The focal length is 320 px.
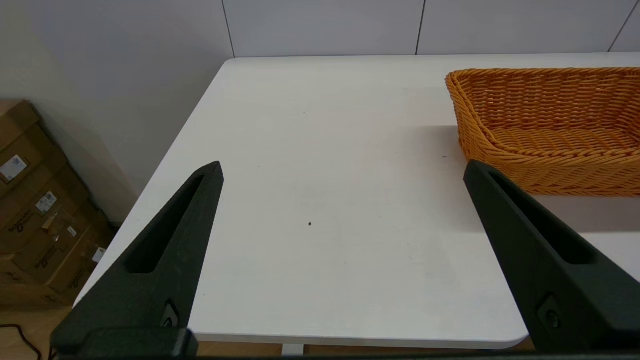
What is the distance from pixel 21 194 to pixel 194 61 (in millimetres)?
568

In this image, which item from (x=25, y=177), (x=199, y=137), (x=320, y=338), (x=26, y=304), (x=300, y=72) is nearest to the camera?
(x=320, y=338)

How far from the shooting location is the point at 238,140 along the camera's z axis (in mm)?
482

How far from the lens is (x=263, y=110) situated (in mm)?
542

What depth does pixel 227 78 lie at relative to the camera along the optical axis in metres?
0.627

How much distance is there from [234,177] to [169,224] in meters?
0.346

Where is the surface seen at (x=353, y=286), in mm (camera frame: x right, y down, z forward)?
(28, 99, 311)

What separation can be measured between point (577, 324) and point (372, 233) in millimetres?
289

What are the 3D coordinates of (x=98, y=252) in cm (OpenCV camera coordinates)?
(-75.0, 22.7, 105.7)

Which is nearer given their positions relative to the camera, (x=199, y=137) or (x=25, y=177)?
(x=199, y=137)

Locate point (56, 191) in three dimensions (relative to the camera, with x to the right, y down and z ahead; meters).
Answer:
(-0.755, 0.021, 0.898)

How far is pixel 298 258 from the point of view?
0.335 metres

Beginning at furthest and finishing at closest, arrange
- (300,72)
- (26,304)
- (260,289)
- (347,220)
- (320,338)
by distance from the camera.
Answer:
(26,304) > (300,72) > (347,220) > (260,289) > (320,338)

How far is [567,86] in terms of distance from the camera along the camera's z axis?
1.468 ft

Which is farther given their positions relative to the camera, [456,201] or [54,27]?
[54,27]

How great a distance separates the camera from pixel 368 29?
65.8 centimetres

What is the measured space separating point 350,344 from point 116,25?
755 millimetres

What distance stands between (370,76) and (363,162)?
25.7 cm

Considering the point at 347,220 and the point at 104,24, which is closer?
the point at 347,220

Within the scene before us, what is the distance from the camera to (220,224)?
0.368m

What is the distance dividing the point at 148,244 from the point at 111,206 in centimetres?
117.6

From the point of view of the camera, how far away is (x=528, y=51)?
2.255 feet

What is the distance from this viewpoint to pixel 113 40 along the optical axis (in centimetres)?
68.1
